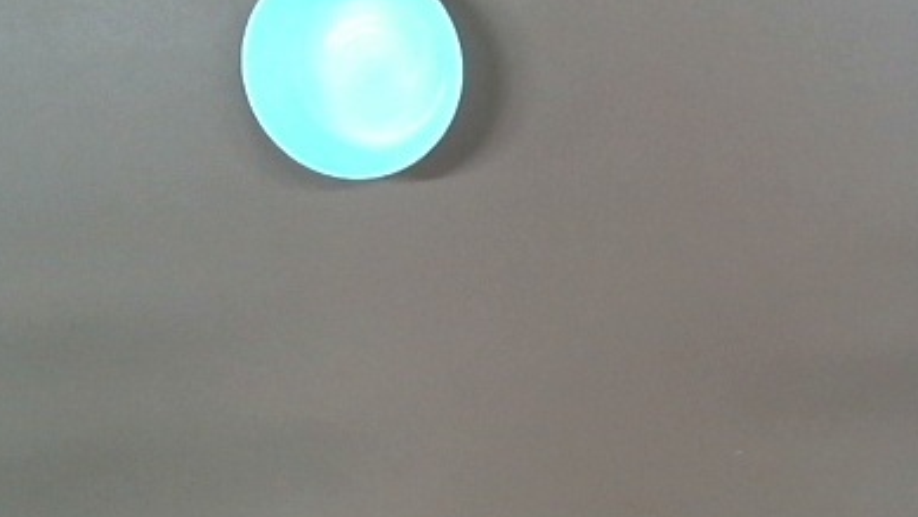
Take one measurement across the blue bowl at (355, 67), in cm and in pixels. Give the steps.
Real span: about 12.2 cm
Edge pixels: (241, 67), (463, 67)
Span in the image = 463 - 241 = 222 px
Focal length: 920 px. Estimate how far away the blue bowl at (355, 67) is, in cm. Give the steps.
Distance from the camera = focal length * real span / span in the image = 920 * 12.2 / 222 = 50.6 cm
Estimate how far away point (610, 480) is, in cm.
58.9
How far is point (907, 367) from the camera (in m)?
0.570
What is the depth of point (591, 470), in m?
0.588
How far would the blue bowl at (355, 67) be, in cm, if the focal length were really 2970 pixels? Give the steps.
Distance from the camera = focal length * real span / span in the image = 2970 * 12.2 / 222 = 163.2 cm
